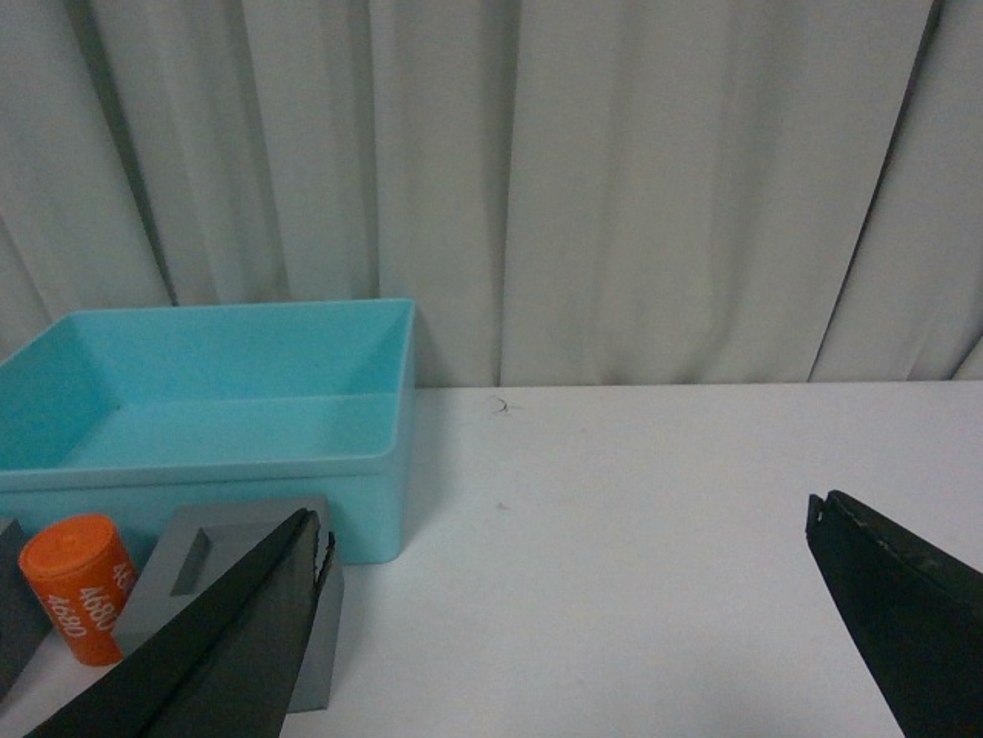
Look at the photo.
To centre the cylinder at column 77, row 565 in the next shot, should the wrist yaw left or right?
left
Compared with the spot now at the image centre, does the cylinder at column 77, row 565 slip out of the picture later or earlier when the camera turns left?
later
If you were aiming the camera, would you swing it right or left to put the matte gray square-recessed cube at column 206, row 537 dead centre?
left
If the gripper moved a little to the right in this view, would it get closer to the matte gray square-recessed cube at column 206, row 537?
no
